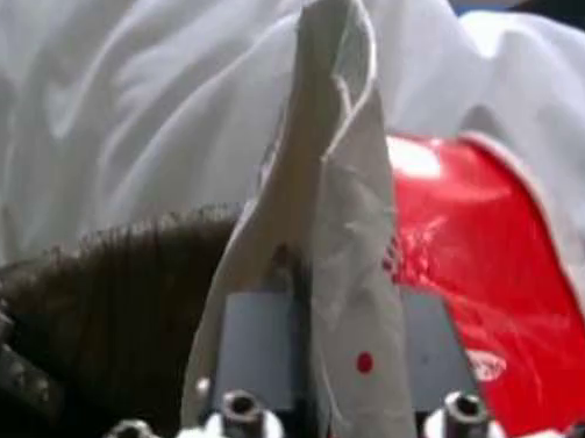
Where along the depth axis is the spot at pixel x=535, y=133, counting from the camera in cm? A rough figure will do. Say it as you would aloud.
Twenty-eight centimetres
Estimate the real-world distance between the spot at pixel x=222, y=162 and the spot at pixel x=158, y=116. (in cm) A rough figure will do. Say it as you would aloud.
Five centimetres
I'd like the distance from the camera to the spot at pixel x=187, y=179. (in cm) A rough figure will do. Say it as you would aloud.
Thirty-one centimetres
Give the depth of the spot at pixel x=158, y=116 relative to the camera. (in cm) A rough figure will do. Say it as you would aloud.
Thirty-three centimetres
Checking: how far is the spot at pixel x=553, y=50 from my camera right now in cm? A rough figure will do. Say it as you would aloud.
Thirty-one centimetres
